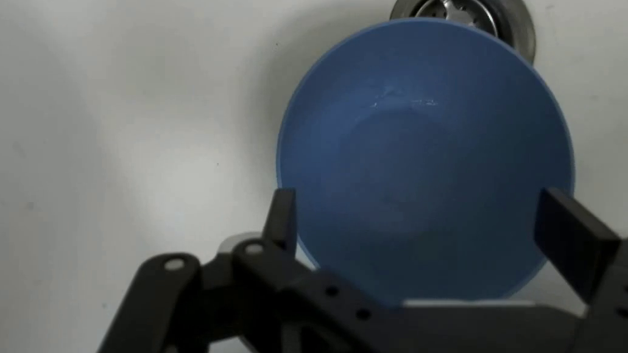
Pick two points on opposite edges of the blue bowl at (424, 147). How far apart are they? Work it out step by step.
Actual size ≈ 16.6 cm
Edges: (277, 169), (572, 151)
Apparent size = sqrt((572 - 277)^2 + (169 - 151)^2) = 296 px
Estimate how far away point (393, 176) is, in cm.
31.1
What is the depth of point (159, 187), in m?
0.295
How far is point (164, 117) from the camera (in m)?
0.300
